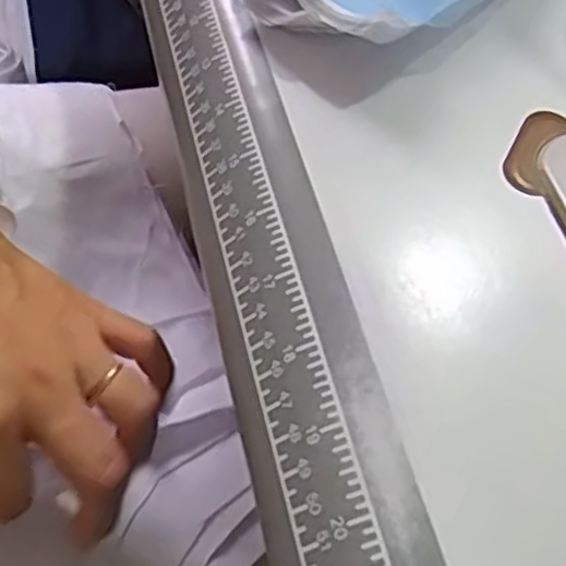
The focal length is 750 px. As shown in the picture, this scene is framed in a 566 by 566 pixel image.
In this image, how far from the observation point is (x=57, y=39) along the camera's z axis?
2.318ft

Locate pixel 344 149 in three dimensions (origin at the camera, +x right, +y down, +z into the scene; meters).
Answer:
(0.022, -0.049, 0.269)

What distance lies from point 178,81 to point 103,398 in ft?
0.421

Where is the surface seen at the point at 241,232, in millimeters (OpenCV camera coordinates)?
(-14, -18, 260)

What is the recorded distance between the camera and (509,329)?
247 mm

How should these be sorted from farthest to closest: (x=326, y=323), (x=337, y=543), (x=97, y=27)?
(x=97, y=27) > (x=326, y=323) > (x=337, y=543)

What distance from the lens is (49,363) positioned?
0.929 feet

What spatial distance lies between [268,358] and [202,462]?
0.151m

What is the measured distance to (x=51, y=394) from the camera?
280 millimetres

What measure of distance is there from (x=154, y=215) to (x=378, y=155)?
0.675 ft

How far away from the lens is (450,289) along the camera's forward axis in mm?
254

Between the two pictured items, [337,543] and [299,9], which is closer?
[337,543]

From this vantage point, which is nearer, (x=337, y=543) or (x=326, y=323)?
(x=337, y=543)

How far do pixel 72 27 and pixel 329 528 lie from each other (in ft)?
2.053

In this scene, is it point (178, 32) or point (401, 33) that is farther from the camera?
point (178, 32)

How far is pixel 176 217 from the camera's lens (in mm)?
454

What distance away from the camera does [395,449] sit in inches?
8.66

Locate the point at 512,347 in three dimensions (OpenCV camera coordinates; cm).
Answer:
(7.3, 1.9, 24.5)

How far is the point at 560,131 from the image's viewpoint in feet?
0.915

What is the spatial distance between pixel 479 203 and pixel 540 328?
0.155 feet

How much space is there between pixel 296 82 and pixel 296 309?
94 millimetres

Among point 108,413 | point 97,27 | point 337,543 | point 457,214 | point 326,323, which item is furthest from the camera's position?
point 97,27

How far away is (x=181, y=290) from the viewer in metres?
0.434
